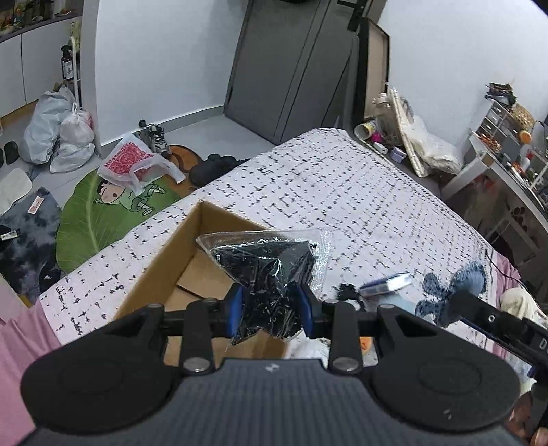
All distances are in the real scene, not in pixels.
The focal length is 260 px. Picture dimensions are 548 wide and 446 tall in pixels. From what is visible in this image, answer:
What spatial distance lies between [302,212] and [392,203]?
0.26 meters

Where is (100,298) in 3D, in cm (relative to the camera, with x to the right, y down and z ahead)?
(-21.8, 8.8, 26.3)

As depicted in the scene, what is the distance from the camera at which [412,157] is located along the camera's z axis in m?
0.79

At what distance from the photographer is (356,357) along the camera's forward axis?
6.2cm

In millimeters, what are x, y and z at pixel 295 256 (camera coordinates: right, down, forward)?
(14, 16, 151)

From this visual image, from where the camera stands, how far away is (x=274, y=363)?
2.41 inches

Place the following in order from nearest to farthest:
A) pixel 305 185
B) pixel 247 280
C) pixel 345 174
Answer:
pixel 247 280 → pixel 305 185 → pixel 345 174

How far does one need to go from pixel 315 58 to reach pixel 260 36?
0.39 meters

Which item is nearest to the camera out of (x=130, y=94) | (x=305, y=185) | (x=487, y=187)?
(x=305, y=185)

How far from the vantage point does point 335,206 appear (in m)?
0.50

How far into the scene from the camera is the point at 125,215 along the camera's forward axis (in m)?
0.88

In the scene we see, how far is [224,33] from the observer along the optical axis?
3.733 ft

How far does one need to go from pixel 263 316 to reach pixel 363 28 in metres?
0.94

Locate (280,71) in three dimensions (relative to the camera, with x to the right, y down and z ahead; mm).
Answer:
(49, -888, 1251)

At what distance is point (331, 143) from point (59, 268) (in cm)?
98.0

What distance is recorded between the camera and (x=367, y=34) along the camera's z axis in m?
0.64

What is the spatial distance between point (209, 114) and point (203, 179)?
2.316 feet

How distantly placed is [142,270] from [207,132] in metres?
1.32

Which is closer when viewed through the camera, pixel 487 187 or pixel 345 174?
pixel 345 174

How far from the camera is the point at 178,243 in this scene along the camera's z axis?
278 millimetres

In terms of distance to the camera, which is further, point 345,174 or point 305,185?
point 345,174

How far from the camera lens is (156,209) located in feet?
3.08

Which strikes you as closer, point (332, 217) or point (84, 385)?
point (84, 385)
